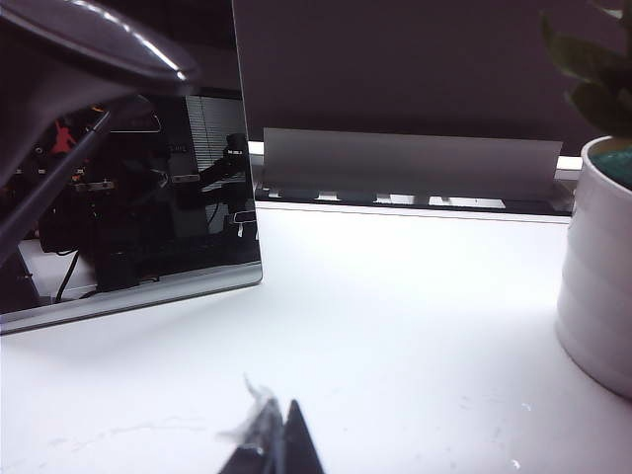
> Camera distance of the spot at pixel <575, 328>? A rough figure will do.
12 inches
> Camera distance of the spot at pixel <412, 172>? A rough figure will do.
23 inches
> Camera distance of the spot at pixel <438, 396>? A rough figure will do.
11 inches
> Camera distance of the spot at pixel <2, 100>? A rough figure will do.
4 inches
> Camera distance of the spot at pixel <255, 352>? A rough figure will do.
12 inches
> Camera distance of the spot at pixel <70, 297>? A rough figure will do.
13 inches
